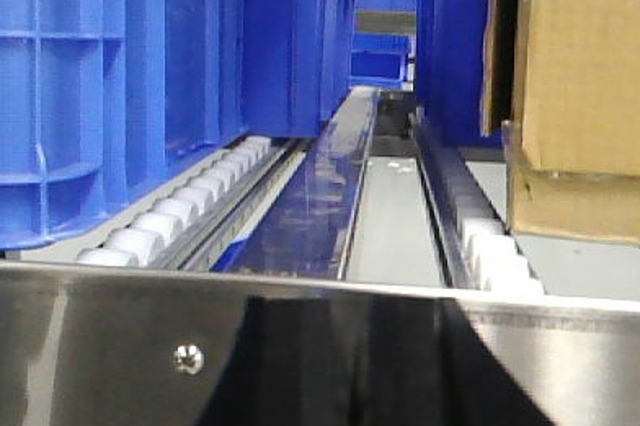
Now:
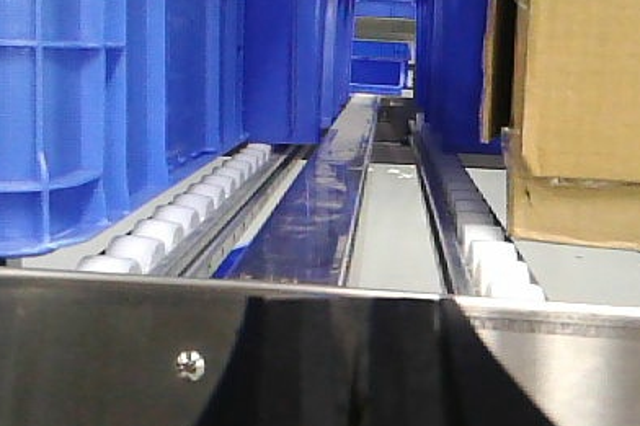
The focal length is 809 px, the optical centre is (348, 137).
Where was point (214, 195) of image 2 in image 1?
[213, 187]
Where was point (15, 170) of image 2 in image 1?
[13, 162]
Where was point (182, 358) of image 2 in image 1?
[180, 351]
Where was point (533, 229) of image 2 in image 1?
[533, 223]
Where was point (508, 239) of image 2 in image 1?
[508, 233]
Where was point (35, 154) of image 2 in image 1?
[33, 145]
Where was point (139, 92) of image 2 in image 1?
[138, 83]
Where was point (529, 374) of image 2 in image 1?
[528, 370]
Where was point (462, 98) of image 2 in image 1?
[463, 91]
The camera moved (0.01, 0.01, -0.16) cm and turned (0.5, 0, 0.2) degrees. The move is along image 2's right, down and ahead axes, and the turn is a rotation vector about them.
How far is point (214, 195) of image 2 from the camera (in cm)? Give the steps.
Same point in image 1: (213, 187)
Lens distortion: small
Corrected for the turn = (213, 187) rotated by (-0.5, 0, -0.2) degrees = (213, 195)
Shift in x = 213 − 214 = -1 px, too small to triangulate
Depth ≈ 52.6 cm
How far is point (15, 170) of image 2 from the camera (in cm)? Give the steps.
Same point in image 1: (13, 162)
Lens distortion: small
Corrected for the turn = (13, 162) rotated by (-0.5, 0, -0.2) degrees = (13, 170)
Shift in x = 13 − 15 = -2 px, too small to triangulate
Depth ≈ 31.4 cm
